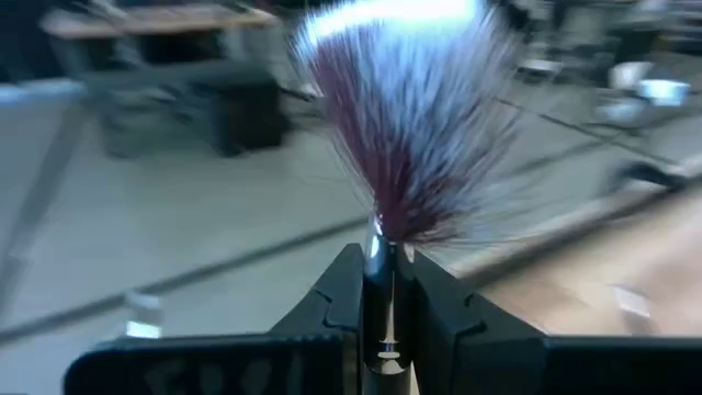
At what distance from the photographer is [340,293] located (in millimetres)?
74

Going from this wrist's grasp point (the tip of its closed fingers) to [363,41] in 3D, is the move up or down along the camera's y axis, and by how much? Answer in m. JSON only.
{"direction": "up", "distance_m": 0.058}

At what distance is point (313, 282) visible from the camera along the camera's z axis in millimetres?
1437

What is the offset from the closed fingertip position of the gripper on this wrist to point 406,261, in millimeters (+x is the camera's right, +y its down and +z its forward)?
(3, -4, -20)

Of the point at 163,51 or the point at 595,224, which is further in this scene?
the point at 163,51

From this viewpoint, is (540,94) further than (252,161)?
Yes

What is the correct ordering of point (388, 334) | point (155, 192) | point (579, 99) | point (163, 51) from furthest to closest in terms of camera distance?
point (579, 99)
point (163, 51)
point (155, 192)
point (388, 334)

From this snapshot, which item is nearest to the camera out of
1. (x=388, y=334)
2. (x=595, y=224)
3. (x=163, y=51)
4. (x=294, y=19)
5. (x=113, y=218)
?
(x=388, y=334)

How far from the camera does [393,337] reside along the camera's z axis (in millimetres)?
83

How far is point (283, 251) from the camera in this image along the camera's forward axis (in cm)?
159.5

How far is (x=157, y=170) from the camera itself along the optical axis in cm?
220.0

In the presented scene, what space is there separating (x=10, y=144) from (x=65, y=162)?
2.065 ft

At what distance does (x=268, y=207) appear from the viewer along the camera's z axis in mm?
1871

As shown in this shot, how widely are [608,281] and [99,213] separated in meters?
2.16

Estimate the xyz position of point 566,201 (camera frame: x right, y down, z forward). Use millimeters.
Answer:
(1148, 3, 1907)

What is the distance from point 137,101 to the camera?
252.7cm

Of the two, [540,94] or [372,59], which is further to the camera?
[540,94]

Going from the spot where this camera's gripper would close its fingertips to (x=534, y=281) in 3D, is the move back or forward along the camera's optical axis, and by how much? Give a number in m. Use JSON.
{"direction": "forward", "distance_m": 0.231}

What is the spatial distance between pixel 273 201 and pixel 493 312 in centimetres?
190.9

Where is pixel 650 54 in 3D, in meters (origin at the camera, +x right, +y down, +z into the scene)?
(2.396, -1.182, 2.835)

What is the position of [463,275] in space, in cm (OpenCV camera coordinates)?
(10.0, 6.9, 32.6)

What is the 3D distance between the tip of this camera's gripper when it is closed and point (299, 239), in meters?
1.58

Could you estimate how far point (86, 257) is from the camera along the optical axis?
1.56m

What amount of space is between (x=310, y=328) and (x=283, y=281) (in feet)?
4.74

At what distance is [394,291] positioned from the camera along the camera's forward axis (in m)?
0.09

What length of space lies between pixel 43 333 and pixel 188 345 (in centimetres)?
168.0

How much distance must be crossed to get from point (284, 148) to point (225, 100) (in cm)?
49.5
